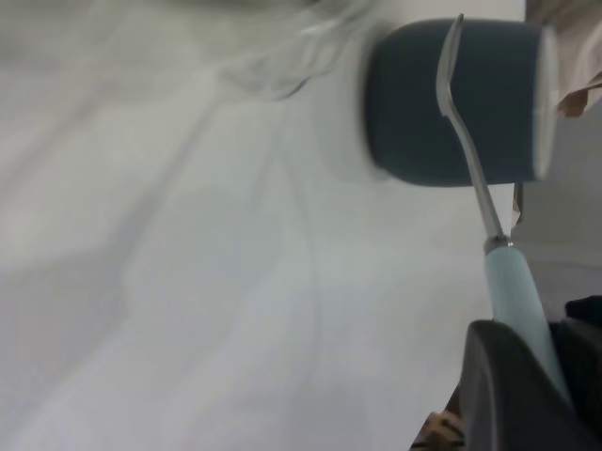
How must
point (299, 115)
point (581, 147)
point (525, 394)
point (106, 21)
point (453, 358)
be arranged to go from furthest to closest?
point (581, 147)
point (453, 358)
point (299, 115)
point (106, 21)
point (525, 394)

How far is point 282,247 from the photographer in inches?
10.63

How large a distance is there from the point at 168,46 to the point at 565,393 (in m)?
0.157

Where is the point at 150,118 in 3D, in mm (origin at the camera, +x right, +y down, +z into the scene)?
(-51, -37, 187)

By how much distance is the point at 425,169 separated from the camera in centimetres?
30.0

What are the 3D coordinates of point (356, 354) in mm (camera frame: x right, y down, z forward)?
(31, 78, 365)

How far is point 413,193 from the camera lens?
0.430m

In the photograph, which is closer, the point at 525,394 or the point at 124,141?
the point at 525,394

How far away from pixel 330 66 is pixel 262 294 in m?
0.124

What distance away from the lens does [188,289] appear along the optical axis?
0.211 metres

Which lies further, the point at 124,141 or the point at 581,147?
the point at 581,147

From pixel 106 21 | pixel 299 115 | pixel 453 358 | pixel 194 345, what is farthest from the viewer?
pixel 453 358

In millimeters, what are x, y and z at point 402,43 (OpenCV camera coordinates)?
(49, -97, 298)

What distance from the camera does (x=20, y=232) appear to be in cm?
14.9

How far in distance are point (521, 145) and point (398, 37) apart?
0.285 feet

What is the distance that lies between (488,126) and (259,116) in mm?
111

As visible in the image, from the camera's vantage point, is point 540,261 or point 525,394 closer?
point 525,394

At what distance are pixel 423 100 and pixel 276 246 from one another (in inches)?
4.08

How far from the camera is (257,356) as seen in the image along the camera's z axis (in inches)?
10.17

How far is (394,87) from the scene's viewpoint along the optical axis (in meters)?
0.294

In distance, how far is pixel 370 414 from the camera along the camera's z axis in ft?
1.307

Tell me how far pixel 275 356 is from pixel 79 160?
0.144 meters

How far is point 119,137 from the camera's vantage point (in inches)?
6.94
